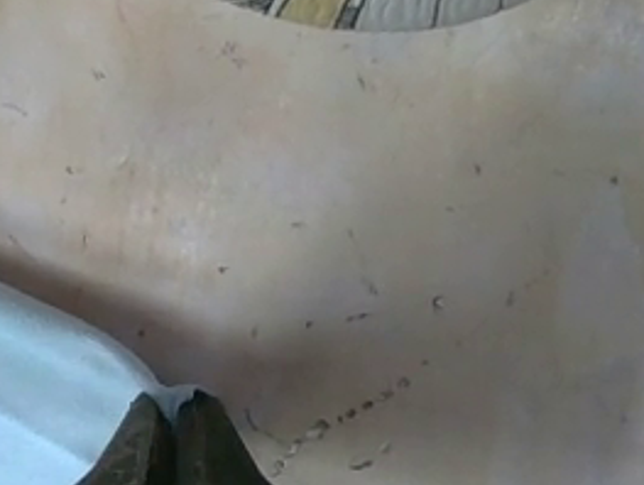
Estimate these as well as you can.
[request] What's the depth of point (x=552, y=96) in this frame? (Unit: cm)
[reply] 11.9 cm.
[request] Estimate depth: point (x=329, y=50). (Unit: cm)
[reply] 12.9 cm.
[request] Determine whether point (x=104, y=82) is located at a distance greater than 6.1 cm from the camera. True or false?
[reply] True.
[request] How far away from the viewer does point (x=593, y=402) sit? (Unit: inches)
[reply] 5.0 in.
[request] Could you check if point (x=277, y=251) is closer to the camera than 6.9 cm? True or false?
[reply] False.
